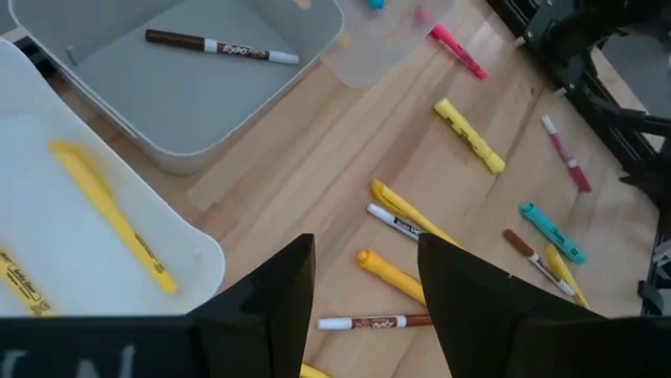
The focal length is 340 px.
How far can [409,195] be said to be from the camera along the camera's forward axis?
378 millimetres

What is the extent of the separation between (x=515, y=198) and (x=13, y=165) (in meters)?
0.510

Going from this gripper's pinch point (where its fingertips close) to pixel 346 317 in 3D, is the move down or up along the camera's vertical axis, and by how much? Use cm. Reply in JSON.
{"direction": "down", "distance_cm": 9.7}

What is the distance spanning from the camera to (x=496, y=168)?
17.07 inches

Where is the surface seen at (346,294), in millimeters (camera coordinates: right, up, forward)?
(8, -96, 321)

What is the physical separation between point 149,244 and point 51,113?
0.368 feet

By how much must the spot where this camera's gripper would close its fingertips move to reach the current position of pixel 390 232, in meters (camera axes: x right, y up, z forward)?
(0.045, -0.023, 0.247)

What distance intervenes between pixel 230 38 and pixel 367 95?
0.505 ft

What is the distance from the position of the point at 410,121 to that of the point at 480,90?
14.3cm

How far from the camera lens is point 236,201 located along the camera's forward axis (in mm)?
297

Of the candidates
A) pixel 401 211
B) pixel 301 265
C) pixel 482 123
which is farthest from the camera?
pixel 482 123

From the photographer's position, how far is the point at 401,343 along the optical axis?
13.12 inches

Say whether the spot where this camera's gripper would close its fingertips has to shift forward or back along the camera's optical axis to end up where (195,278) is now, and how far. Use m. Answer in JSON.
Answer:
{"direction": "forward", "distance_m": 0.156}

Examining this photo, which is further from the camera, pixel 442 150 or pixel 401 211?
pixel 442 150

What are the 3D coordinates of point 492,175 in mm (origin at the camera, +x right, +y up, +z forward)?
(201, 21, 441)

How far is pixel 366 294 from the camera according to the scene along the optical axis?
0.330 metres

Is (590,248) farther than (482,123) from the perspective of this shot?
Yes

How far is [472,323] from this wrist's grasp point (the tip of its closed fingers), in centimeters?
4.2

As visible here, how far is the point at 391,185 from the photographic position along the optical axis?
370 mm

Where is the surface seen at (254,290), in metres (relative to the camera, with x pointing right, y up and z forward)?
(-0.017, -0.020, 0.068)

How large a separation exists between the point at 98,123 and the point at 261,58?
15.2 centimetres

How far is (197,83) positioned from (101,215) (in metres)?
0.135

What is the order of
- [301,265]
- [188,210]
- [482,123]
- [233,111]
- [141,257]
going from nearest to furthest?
1. [301,265]
2. [141,257]
3. [188,210]
4. [233,111]
5. [482,123]

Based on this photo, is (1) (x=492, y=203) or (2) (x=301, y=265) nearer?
(2) (x=301, y=265)

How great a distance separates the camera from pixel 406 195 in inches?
14.79

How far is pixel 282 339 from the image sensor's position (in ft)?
0.223

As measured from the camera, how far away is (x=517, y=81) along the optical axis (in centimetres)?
51.2
